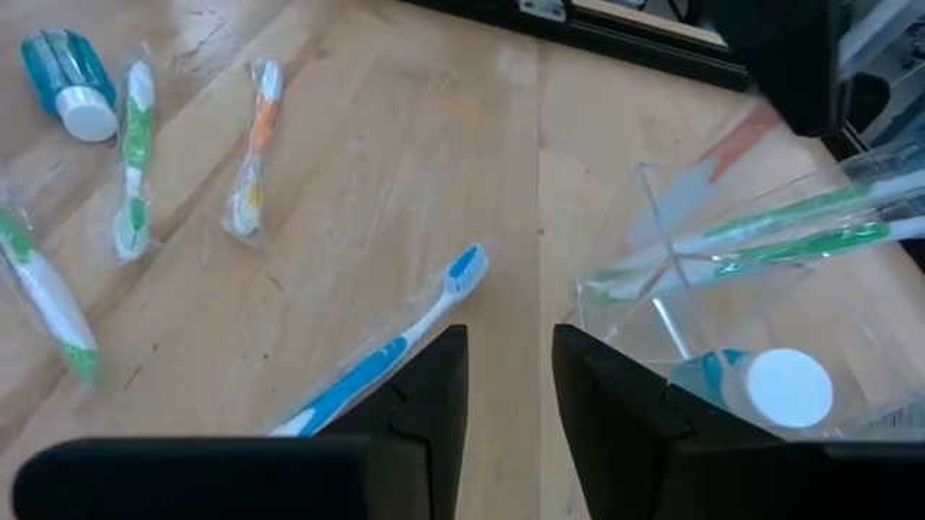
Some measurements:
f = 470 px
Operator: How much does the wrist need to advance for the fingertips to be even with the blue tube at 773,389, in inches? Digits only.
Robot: 0.7
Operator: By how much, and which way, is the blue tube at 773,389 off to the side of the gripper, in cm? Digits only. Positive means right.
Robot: 7.9
